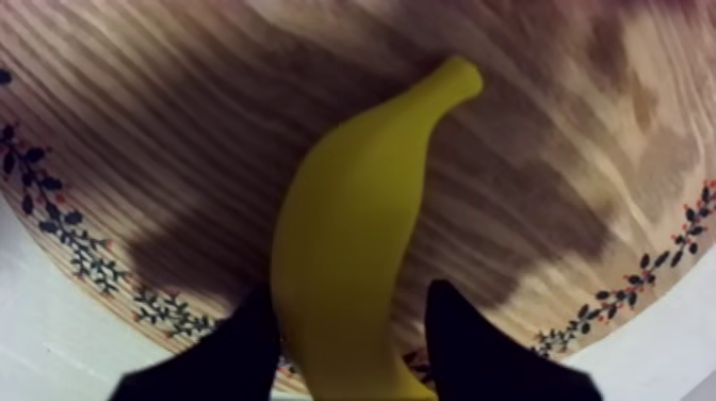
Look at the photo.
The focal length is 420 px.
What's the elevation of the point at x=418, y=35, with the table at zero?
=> Its height is 0.000 metres.
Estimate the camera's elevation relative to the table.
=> The camera is at 0.104 metres.
